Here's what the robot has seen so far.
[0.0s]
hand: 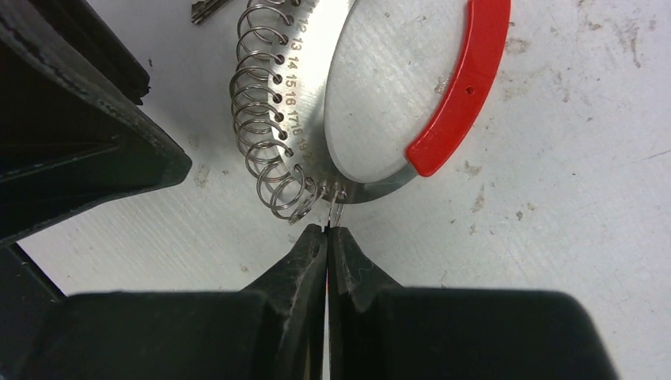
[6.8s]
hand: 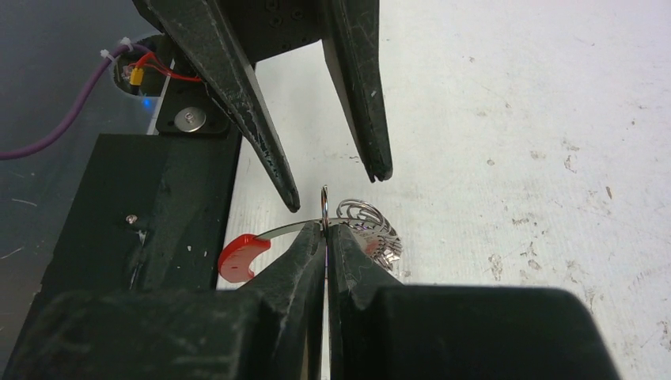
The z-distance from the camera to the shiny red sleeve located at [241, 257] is 7.1 inches.
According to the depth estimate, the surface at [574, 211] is 12.0 inches from the camera.
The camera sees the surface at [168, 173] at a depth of 12.3 inches.
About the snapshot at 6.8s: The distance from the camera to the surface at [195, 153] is 12.7 inches.
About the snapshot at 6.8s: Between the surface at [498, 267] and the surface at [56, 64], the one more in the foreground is the surface at [498, 267].
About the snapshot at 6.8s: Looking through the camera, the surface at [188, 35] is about 4.0 inches away.
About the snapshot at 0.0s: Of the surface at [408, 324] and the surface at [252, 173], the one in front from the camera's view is the surface at [408, 324].
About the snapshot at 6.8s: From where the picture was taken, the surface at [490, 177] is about 12.6 inches away.
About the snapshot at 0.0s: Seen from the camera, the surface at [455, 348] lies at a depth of 1.2 inches.
